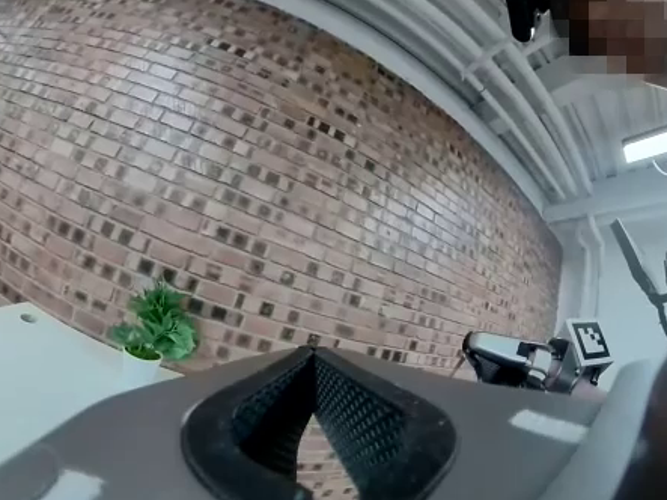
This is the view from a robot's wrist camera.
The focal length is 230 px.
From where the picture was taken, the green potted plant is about 0.49 meters away.
